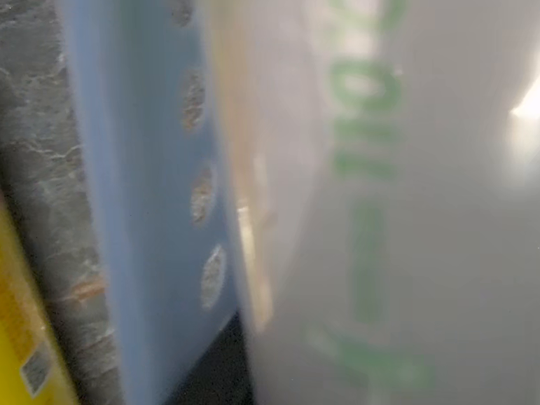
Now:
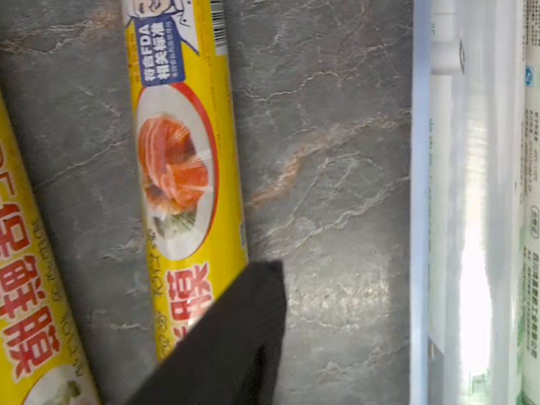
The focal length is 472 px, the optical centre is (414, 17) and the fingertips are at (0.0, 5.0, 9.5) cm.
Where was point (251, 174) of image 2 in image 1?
[63, 261]
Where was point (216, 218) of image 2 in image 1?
out of view
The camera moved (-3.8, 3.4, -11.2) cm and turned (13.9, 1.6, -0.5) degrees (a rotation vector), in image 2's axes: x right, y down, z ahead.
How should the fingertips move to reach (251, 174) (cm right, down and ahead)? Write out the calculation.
Match in image 1: (63, 261)
Lens distortion: small
With the camera's turn undone = (63, 261) rotated by (-13.9, -1.6, 0.5) degrees = (-29, 436)
Disparity in x = -29 − 251 = -280 px
Pixels from centre = -29 − 414 = -443 px
Depth = (focal length × move right − pixels from centre × move ahead) ÷ disparity = (472 × (-3.8) − (-443) × (-11.2)) ÷ (-280) = (-1793.6 − 4961.6) ÷ (-280) = -6755.2 ÷ (-280) = 24.1 cm
Right of the camera ≈ -8.3 cm
Down from the camera ≈ 7.5 cm
Offset = (right, down, depth) − fingertips = (-8.3, 7.5, 24.1) − (0.0, 5.0, 9.5) = (-8.3, 2.5, 14.6) cm
If I closed now, would that point be between the fingertips? no
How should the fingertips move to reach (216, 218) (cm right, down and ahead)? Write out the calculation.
Match in image 1: out of view, so can't triangulate
Estimated depth ≈ 20.6 cm
Right of the camera ≈ -8.7 cm
Down from the camera ≈ 8.2 cm
Offset = (right, down, depth) − fingertips = (-8.7, 8.2, 20.6) − (0.0, 5.0, 9.5) = (-8.7, 3.2, 11.1) cm
If I closed now, would that point be between the fingertips? no
